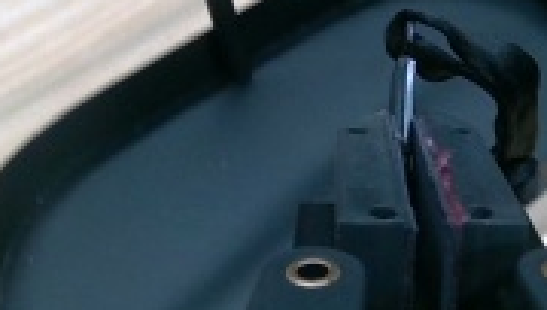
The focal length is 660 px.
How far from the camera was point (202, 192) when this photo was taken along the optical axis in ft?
0.958

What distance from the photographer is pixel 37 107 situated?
347 millimetres

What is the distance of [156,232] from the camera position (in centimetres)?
28.4

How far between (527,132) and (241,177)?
18.2 cm

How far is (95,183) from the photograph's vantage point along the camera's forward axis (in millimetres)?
306

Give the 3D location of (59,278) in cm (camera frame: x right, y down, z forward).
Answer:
(-8.6, 5.0, 27.9)

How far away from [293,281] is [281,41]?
27.9 centimetres

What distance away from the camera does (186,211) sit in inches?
11.32

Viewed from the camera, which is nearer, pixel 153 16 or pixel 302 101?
pixel 302 101

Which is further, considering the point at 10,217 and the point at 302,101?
the point at 302,101

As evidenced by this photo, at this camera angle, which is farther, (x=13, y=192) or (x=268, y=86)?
(x=268, y=86)

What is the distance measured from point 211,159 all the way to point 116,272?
64mm

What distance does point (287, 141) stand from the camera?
30.1 cm

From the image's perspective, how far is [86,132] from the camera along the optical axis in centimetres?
30.5

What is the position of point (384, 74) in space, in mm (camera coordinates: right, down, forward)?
(55, -39, 316)

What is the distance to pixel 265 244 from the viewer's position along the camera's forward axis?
0.270 metres

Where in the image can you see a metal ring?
(405, 89)
